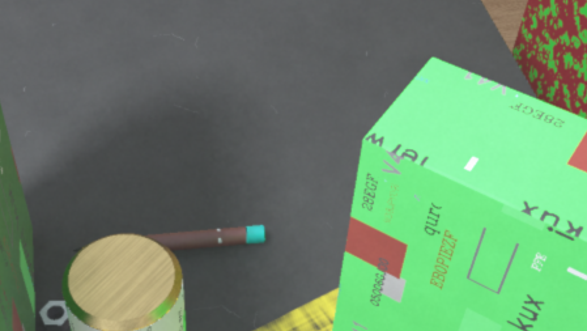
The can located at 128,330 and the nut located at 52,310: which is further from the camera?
the nut
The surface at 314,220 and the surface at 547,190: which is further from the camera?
the surface at 314,220
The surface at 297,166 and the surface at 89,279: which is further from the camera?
the surface at 297,166
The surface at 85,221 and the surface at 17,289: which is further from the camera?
the surface at 85,221
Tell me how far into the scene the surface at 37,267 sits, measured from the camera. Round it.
0.62 meters
